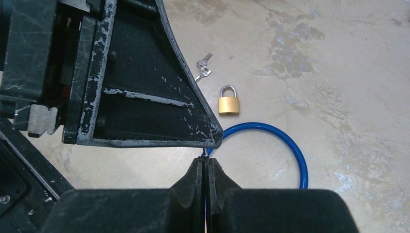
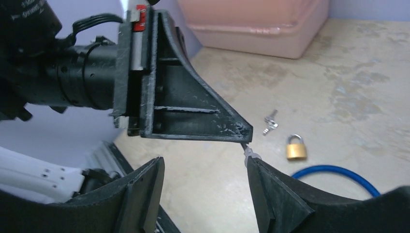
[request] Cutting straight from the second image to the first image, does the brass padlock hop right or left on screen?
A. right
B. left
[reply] B
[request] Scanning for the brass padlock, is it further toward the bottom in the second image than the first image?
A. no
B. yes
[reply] B
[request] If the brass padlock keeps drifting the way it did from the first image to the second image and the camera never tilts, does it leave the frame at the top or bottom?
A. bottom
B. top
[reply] A
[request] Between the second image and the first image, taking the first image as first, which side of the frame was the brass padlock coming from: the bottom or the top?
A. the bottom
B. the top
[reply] B
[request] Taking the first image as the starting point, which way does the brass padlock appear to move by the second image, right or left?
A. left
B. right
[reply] B
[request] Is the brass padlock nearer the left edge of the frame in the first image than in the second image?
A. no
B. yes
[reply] B
